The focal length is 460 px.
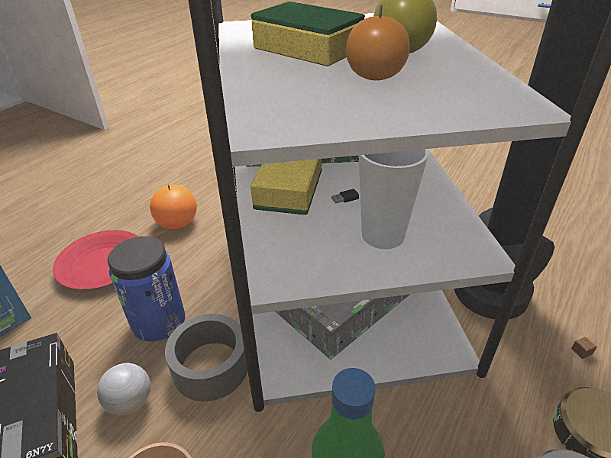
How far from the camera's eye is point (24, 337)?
645 millimetres

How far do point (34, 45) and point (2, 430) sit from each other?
97.7cm

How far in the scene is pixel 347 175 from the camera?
0.63 m

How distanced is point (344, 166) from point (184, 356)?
33.9 cm

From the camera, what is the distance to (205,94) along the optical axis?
30.5cm

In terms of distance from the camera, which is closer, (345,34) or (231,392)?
(345,34)

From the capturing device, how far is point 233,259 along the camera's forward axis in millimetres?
397

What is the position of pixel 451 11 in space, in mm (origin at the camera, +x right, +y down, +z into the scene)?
(635, -943, 1985)

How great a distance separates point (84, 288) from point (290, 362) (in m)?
0.34

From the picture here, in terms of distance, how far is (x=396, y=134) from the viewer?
0.36 m

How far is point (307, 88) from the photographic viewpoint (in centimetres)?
43.2

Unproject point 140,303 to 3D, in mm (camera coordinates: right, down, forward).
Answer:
(-209, 94, 580)

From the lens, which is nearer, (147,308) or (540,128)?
(540,128)

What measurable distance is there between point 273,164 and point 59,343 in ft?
1.14

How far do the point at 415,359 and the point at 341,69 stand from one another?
37.0 cm

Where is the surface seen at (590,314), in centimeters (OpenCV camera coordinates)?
(41.3, 12.3, 66.2)

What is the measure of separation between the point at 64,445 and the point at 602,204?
0.95m

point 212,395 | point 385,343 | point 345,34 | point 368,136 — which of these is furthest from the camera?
point 385,343

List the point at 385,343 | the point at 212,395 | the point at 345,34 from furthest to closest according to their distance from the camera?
the point at 385,343 → the point at 212,395 → the point at 345,34

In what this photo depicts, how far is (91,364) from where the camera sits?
0.61m

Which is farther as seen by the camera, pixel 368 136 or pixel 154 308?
pixel 154 308

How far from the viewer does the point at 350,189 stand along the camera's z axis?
583 millimetres

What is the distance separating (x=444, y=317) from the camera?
2.115 ft
